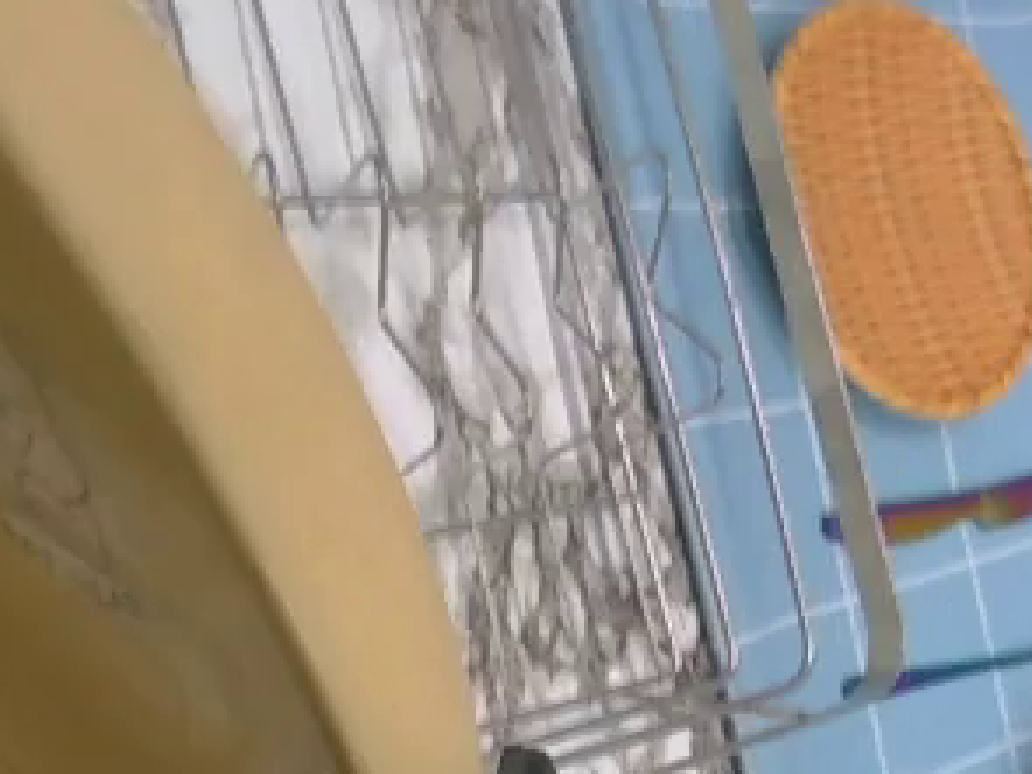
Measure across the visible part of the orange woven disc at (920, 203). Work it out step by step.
Physical size ≈ 17.6 cm
Edges: (870, 2), (972, 410)
Apparent size = sqrt((972 - 870)^2 + (410 - 2)^2) = 421 px
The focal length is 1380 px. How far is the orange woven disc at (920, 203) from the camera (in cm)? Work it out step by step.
Depth = focal length * physical size / apparent size = 1380 * 17.6 / 421 = 57.7 cm
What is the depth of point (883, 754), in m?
0.563
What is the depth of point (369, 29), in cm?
46.0
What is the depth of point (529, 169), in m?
0.493
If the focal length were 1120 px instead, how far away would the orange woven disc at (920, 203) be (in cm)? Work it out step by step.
Depth = focal length * physical size / apparent size = 1120 * 17.6 / 421 = 46.8 cm
